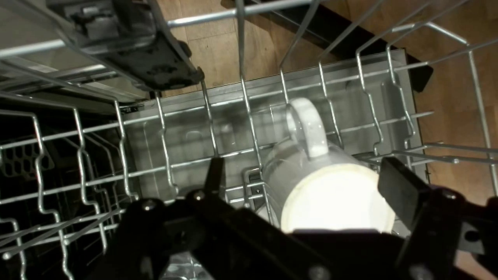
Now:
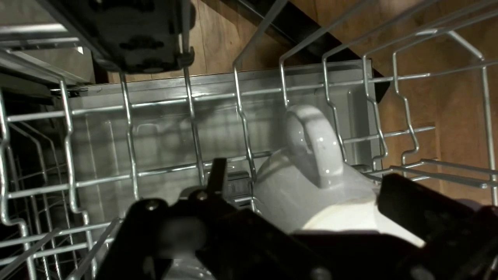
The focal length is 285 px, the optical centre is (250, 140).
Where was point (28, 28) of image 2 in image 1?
[90, 67]
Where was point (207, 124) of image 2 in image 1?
[246, 126]
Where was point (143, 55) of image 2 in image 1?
[164, 77]
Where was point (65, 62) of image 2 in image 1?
[124, 85]
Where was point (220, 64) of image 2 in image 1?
[256, 70]
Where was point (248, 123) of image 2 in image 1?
[283, 122]
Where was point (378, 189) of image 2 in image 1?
moved
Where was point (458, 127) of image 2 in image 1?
out of view
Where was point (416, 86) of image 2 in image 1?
[467, 70]
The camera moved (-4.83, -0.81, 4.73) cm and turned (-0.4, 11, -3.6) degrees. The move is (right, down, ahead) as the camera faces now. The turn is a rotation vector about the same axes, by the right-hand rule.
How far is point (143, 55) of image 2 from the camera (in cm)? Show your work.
In image 1: (164, 77)
Lens distortion: small
Without the rotation = (164, 77) rotated by (0.4, -11, 3.6) degrees = (104, 62)
Shift in x = 104 - 143 = -39 px
Pixels from centre = 104 - 250 = -146 px
Depth = (focal length * move right - pixels from centre * move ahead) / shift = (285 * (-4.83) - (-146) * 4.73) / (-39) = (-1376.55 - (-690.58)) / (-39) = -685.97 / (-39) = 17.6 cm
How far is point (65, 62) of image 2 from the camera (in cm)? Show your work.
In image 1: (124, 85)
Lens distortion: small
Without the rotation = (124, 85) rotated by (0.4, -11, 3.6) degrees = (56, 66)
Shift in x = 56 - 65 = -9 px, too small to triangulate
Depth ≈ 51.8 cm
